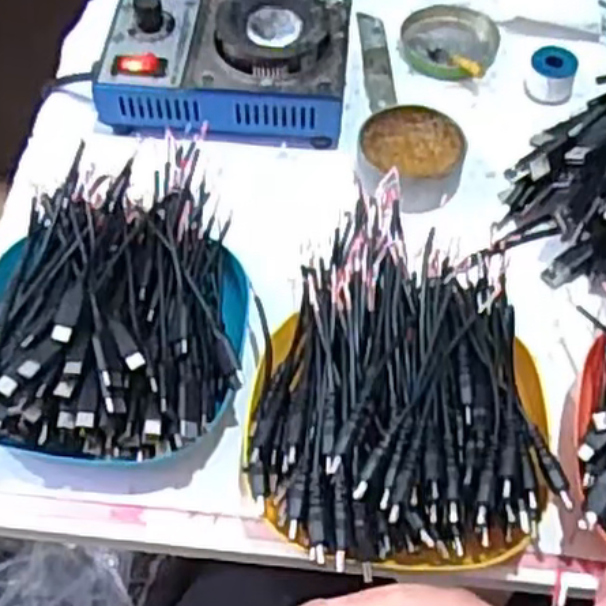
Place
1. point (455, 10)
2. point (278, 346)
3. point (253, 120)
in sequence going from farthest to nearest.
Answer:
point (455, 10)
point (253, 120)
point (278, 346)

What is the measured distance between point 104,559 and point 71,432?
25.4 centimetres

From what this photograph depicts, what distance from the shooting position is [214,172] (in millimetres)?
513

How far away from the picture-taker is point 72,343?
1.407 ft

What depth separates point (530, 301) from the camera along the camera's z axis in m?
0.518

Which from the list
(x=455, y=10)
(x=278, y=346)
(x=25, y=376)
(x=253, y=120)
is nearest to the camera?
(x=25, y=376)

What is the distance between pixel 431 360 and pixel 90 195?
19.7cm

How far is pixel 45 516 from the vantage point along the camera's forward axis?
17.82 inches

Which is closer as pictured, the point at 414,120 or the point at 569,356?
the point at 569,356

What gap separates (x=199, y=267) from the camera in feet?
1.593

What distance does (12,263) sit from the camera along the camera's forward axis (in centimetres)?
47.8

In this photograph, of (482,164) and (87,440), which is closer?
(87,440)

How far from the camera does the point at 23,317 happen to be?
1.477 feet

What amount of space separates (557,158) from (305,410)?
0.717ft

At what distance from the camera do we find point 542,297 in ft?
1.698

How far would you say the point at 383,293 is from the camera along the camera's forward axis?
0.457 m

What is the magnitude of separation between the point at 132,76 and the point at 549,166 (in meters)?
0.251

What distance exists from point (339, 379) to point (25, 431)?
0.144 meters

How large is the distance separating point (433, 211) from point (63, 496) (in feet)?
0.850

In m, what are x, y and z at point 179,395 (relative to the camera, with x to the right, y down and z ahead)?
(-0.056, 0.042, 0.432)

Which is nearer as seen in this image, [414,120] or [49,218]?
[49,218]

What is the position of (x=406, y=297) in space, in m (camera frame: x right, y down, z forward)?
(0.050, -0.003, 0.455)

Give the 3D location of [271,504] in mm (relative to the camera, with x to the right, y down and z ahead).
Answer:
(-14, 88, 412)
